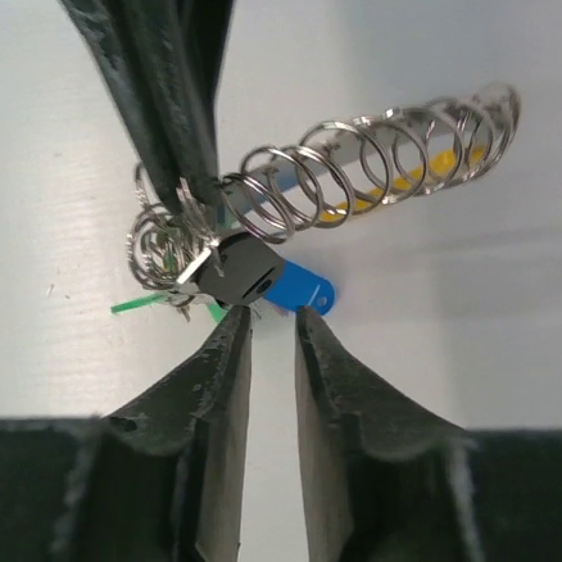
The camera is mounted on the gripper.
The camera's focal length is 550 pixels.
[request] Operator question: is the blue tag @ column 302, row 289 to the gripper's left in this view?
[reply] no
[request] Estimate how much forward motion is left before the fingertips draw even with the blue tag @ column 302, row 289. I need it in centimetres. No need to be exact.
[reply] 7 cm
